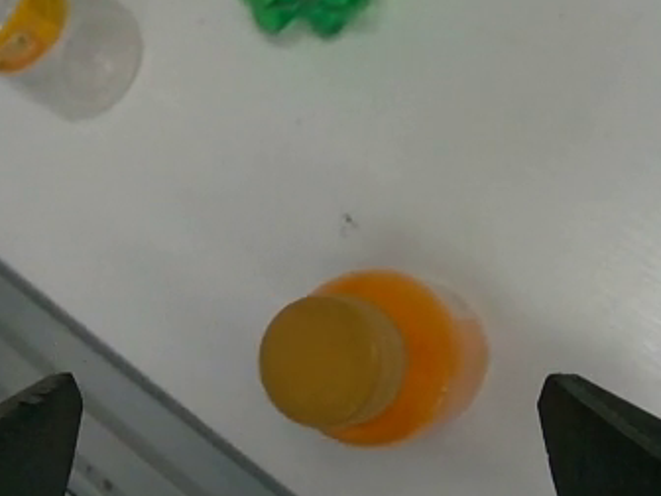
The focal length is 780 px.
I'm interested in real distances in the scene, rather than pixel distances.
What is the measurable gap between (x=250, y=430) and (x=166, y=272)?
0.285 feet

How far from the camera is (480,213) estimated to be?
326 millimetres

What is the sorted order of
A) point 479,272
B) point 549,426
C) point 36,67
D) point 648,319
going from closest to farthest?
point 549,426 < point 648,319 < point 479,272 < point 36,67

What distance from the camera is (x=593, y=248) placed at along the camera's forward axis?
1.014 feet

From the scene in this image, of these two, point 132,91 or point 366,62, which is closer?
point 366,62

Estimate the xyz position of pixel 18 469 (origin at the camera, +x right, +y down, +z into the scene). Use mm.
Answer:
(-49, 35, 119)

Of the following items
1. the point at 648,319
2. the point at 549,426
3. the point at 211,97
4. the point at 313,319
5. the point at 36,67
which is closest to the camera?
the point at 549,426

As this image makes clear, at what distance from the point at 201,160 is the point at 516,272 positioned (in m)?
0.158

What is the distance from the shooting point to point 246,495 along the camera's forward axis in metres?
0.348

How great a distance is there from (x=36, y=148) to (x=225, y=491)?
0.206 m

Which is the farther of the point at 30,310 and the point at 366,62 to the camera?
the point at 30,310

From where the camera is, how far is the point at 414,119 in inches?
13.41

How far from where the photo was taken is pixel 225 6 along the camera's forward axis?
380 millimetres

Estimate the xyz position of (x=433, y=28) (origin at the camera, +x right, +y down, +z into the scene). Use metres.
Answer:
(0.045, -0.096, 0.343)

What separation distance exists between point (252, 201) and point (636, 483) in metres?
0.276

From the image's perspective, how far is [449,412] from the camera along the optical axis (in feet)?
0.915

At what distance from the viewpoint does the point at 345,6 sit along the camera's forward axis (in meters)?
0.332

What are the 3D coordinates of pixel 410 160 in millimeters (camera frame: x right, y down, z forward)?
(34, -38, 339)

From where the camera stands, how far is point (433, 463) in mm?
321

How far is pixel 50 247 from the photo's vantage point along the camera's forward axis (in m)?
0.400

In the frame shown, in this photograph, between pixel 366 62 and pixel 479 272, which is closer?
pixel 479 272

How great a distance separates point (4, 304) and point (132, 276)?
0.081m

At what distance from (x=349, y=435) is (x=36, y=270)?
226mm
